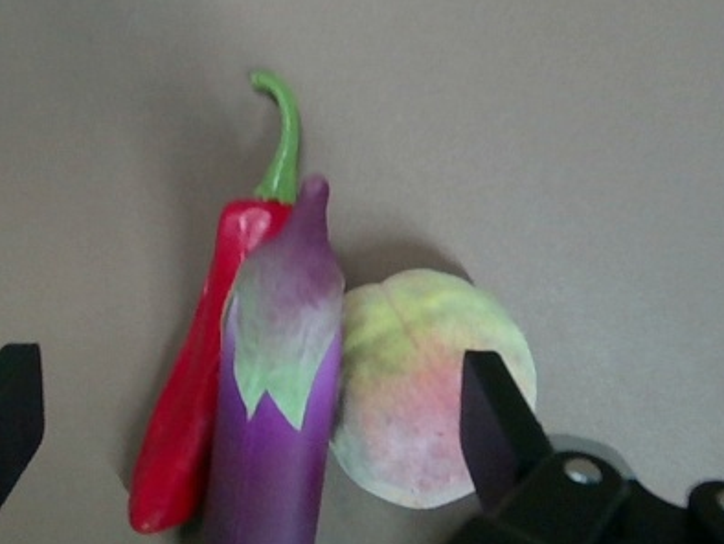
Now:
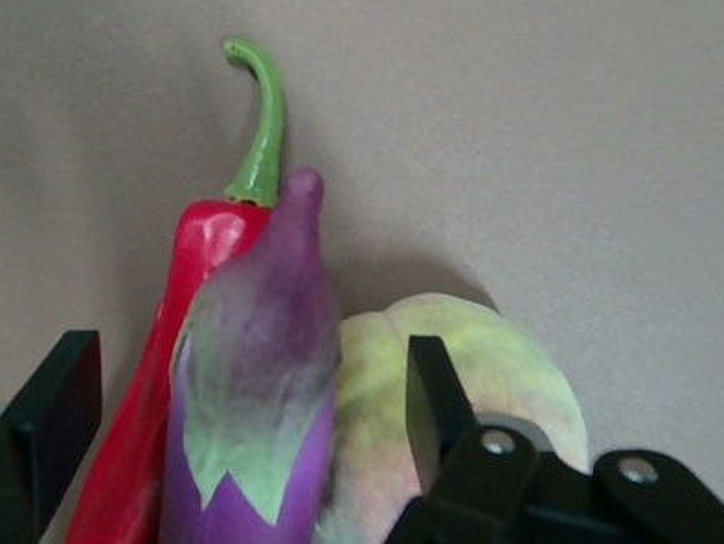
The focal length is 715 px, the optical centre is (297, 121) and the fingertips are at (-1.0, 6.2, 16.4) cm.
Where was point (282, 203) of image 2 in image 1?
[299, 201]
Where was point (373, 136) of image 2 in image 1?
[371, 145]
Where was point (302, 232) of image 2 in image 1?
[314, 220]
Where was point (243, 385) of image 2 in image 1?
[276, 327]
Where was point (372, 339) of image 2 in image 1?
[370, 302]
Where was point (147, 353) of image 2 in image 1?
[196, 315]
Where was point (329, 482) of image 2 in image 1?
[339, 405]
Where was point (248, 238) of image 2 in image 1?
[274, 228]
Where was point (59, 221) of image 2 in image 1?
[123, 215]
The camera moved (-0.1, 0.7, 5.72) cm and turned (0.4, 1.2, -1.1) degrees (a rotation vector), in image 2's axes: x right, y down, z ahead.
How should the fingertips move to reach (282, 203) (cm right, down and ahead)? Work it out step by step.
Same point in image 1: (299, 201)
Lens distortion: small
With the camera's turn undone = (299, 201) rotated by (-0.4, -1.2, 1.1) degrees = (282, 206)
Shift in y = 206 − 203 = 3 px, too small to triangulate
Depth by eye ≈ 17.7 cm
Right of the camera = (x − centre x) × depth ÷ focal length = (282 − 297) × 17.7 ÷ 715 = -0.4 cm
Down from the camera = (y − centre y) × depth ÷ focal length = (203 − 121) × 17.7 ÷ 715 = 2.0 cm
Offset = (right, down, depth) − fingertips = (-0.4, 2.0, 17.7) − (-1.0, 6.2, 16.4) = (0.6, -4.2, 1.3) cm
Between the fingers? no
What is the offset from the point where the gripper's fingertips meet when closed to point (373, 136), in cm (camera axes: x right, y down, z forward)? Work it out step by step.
Same point in image 1: (371, 145)
Lens distortion: small
With the camera's turn undone = (371, 145) rotated by (-0.4, -1.2, 1.1) degrees = (355, 151)
Shift in x = 355 − 373 = -18 px
Pixels from centre = 355 − 297 = 58 px
Depth = (focal length × move right − pixels from centre × move ahead) ÷ shift = (715 × (-0.1) − 58 × 5.72) ÷ (-18) = (-71.5 − 331.76) ÷ (-18) = -403.26 ÷ (-18) = 22.4 cm
Right of the camera = (x − centre x) × depth ÷ focal length = (373 − 297) × 22.4 ÷ 715 = 2.4 cm
Down from the camera = (y − centre y) × depth ÷ focal length = (136 − 121) × 22.4 ÷ 715 = 0.5 cm
Offset = (right, down, depth) − fingertips = (2.4, 0.5, 22.4) − (-1.0, 6.2, 16.4) = (3.4, -5.7, 6.0) cm
Between the fingers? no
